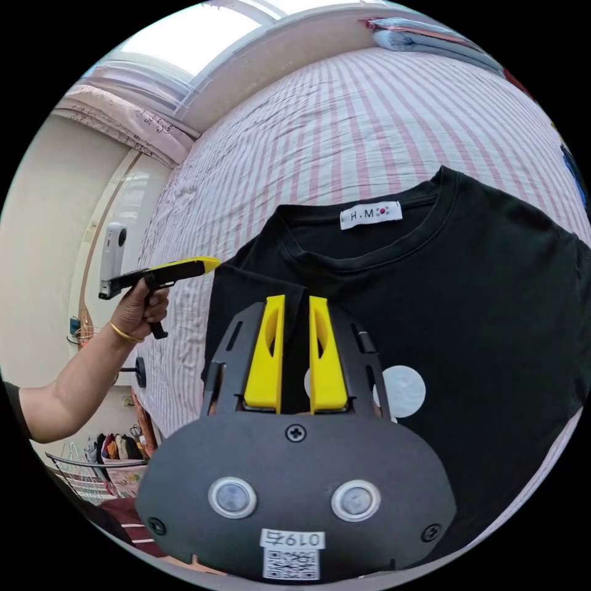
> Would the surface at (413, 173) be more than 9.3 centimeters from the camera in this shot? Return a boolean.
true
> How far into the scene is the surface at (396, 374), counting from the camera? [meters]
0.127 meters
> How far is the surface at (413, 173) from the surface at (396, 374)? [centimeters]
21.1 centimeters
